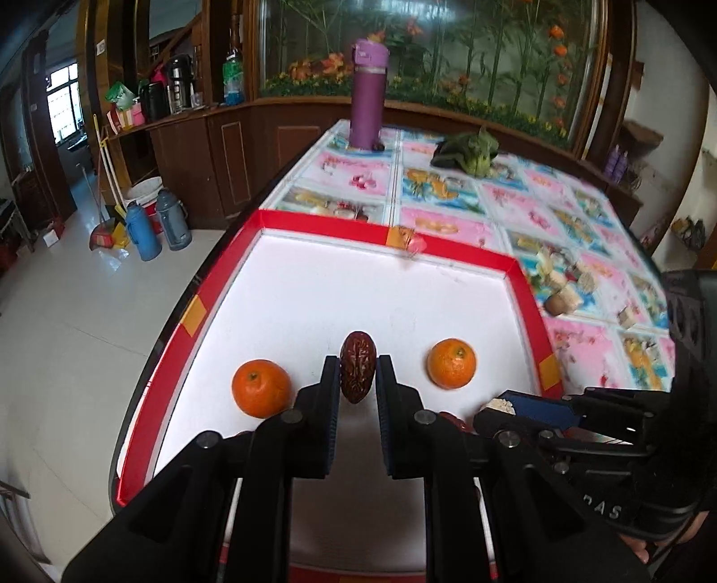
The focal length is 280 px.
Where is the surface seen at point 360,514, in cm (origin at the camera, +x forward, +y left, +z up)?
(11.4, -0.2, -11.7)

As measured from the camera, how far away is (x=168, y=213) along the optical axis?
1.19 metres

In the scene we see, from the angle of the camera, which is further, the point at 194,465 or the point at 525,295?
the point at 525,295

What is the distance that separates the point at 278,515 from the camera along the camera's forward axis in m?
0.04

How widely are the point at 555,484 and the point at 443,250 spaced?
0.742 feet

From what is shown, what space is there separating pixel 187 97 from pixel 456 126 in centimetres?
148.0

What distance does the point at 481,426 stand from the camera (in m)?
0.13

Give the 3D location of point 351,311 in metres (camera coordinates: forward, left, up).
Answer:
(0.207, 0.003, -0.012)

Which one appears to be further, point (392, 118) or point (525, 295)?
point (392, 118)

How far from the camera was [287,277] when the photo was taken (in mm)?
223

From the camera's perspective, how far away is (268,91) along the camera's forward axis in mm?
1061

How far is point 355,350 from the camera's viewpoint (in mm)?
123

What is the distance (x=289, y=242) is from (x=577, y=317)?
31.8cm

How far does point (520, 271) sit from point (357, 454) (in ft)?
0.70

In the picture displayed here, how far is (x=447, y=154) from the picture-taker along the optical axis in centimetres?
41.7

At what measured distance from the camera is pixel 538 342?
18.5 cm

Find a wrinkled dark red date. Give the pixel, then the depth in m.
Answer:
[357,365], 0.119 m

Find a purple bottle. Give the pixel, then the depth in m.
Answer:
(368, 98), 0.406 m

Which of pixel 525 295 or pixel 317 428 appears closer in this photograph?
pixel 317 428
